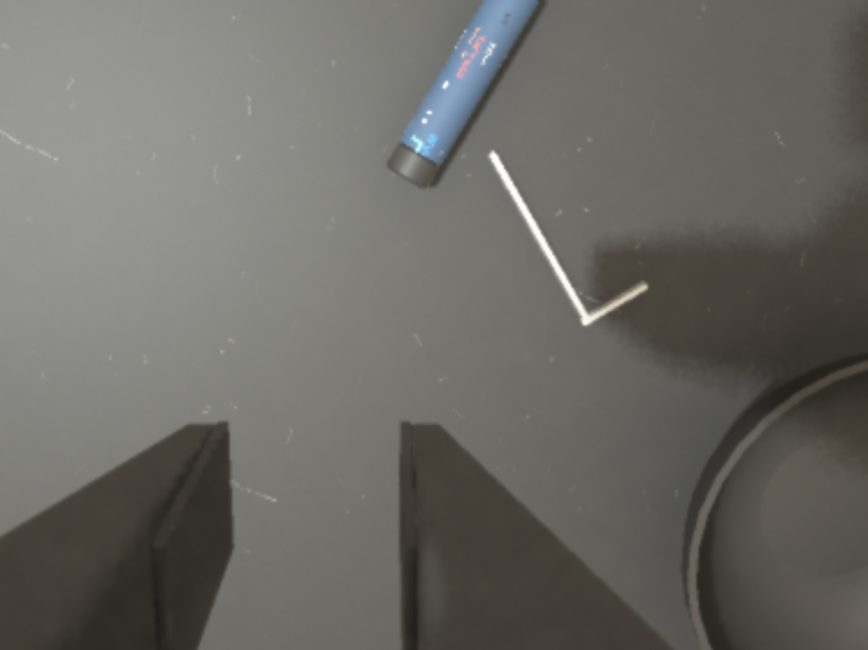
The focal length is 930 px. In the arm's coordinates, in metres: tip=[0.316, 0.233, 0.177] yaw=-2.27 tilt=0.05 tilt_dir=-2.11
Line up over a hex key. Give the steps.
Hex key: pixel (551, 254)
Spot straight below the gripper: (332, 243)
Gap right in the image ≈ 0.081 m
Gap up in the image ≈ -0.004 m
Image right, in the arm's axes = (cos(yaw), sin(yaw)) = (cos(-2.27), sin(-2.27)) = (-0.644, -0.765)
Image up, in the arm's axes = (-sin(yaw), cos(yaw)) = (0.765, -0.644)
Move = gap right × image right + gap up × image up = 0.081 × (-0.644, -0.765) + (-0.004) × (0.765, -0.644) = (-0.055, -0.059) m
New position = tip + move = (0.316, 0.233) + (-0.055, -0.059) = (0.261, 0.174) m
Length of the move = √((-0.055)² + (-0.059)²) = 0.081 m
Already lined up (within 0.02 m)? 0.081 ≥ 0.02, so no
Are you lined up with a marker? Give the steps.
Marker: pixel (474, 63)
Spot straight below the gripper: (332, 243)
Gap right in the image ≈ 0.049 m
Gap up in the image ≈ 0.063 m
Image right, in the arm's axes = (cos(yaw), sin(yaw)) = (cos(-2.27), sin(-2.27)) = (-0.644, -0.765)
Image up, in the arm's axes = (-sin(yaw), cos(yaw)) = (0.765, -0.644)
Move = gap right × image right + gap up × image up = 0.049 × (-0.644, -0.765) + 0.063 × (0.765, -0.644) = (0.017, -0.078) m
New position = tip + move = (0.316, 0.233) + (0.017, -0.078) = (0.333, 0.155) m
Length of the move = √(0.017² + (-0.078)²) = 0.080 m
Lined up (within 0.02 m)? 0.080 ≥ 0.02, so no
